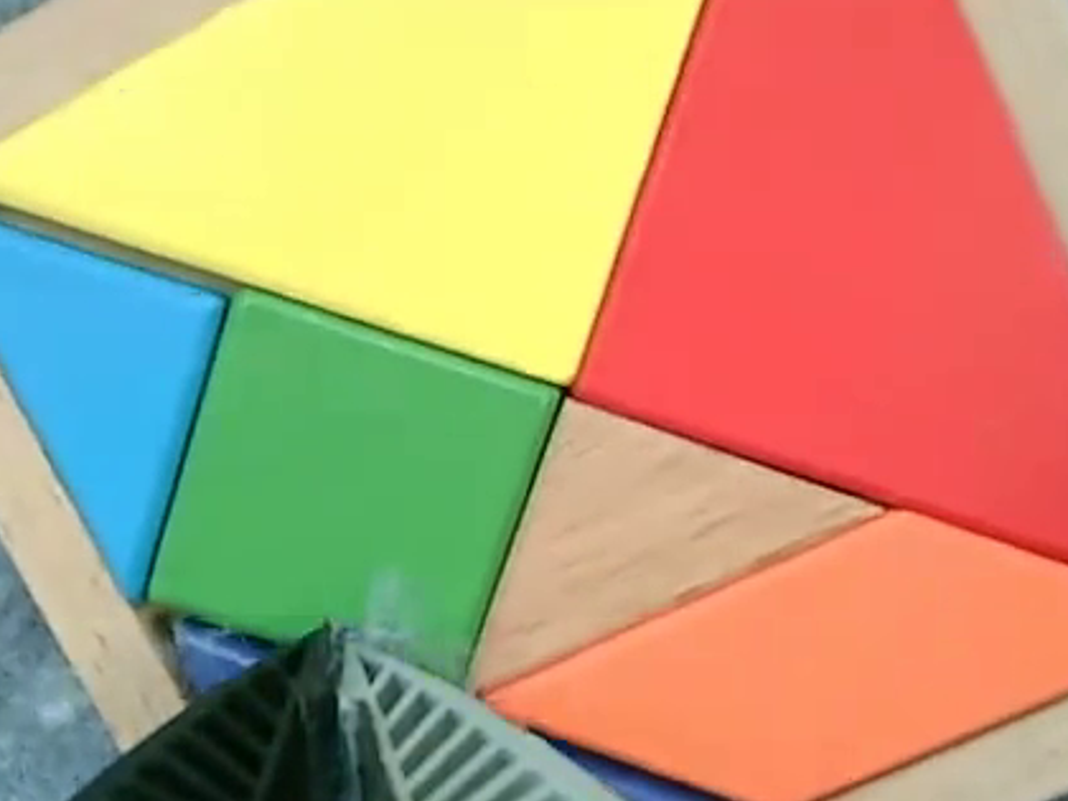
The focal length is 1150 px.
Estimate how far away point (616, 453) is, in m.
0.119
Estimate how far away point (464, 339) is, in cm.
11.8
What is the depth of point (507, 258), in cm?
11.7
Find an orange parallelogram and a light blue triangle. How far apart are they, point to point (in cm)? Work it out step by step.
Orange parallelogram: at (853, 647), depth: about 12.0 cm
Light blue triangle: at (87, 357), depth: about 12.2 cm
Gap in the image plane: about 8.6 cm
Depth gap = 12.2 - 12.0 = 0.2 cm
Straight-line distance = sqrt(gap in the image plane^2 + depth gap^2) = sqrt(8.6^2 + 0.2^2) = 8.6 cm
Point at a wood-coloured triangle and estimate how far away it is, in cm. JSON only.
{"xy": [659, 537], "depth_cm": 11.9}
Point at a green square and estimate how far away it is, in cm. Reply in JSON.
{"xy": [344, 474], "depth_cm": 12.1}
